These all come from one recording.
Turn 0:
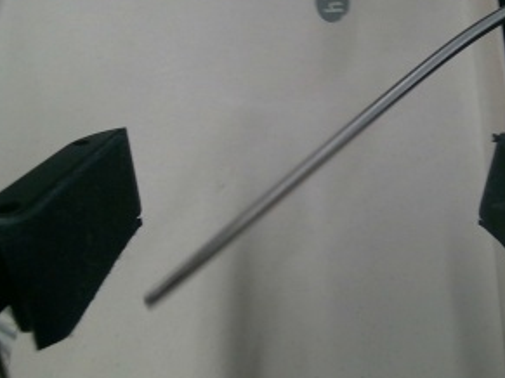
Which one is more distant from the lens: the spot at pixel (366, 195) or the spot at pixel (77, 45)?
spot at pixel (77, 45)
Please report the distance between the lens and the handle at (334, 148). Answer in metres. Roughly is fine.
0.18
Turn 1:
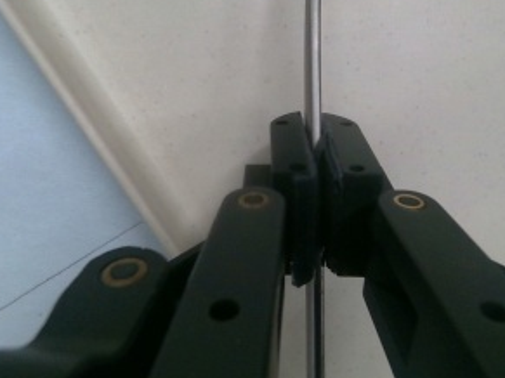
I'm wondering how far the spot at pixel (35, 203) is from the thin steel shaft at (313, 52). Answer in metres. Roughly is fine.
0.09
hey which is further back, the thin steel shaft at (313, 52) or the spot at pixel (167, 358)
thin steel shaft at (313, 52)
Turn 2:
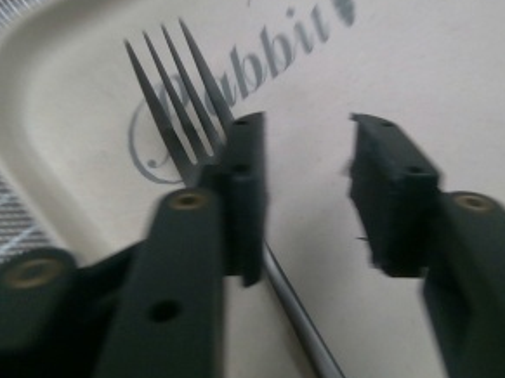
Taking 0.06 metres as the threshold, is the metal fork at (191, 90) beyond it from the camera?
Yes
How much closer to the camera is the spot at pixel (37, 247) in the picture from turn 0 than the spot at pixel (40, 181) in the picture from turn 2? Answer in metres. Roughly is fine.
0.05
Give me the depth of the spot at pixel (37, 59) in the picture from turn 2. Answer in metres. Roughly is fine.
0.12
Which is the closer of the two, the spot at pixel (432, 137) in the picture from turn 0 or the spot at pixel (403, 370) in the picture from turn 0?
spot at pixel (403, 370) in the picture from turn 0
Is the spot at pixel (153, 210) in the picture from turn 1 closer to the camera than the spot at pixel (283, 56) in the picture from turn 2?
Yes
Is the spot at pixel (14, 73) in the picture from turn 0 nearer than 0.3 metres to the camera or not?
Yes
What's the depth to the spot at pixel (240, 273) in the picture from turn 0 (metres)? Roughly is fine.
0.16
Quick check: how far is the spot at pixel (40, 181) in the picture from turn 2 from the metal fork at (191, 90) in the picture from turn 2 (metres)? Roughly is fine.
0.05
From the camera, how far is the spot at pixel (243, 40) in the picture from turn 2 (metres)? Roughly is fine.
0.13
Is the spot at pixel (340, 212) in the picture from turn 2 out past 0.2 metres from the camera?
No
